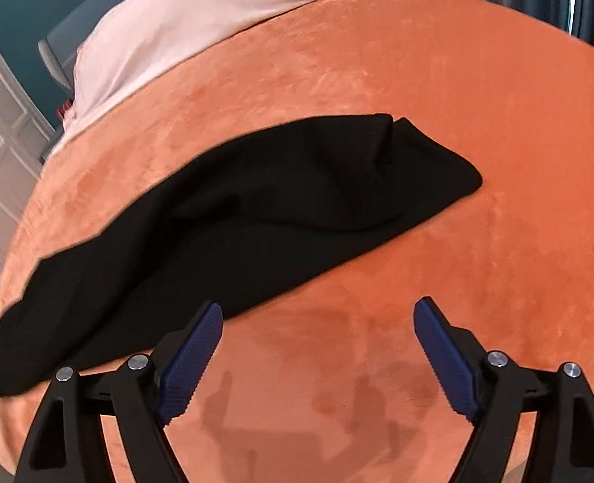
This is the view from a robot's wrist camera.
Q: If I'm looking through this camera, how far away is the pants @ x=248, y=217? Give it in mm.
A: It's roughly 278 millimeters from the lens.
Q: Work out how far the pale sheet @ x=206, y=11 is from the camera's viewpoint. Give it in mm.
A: Maybe 730 millimeters.
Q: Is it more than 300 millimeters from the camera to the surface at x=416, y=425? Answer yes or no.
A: No.
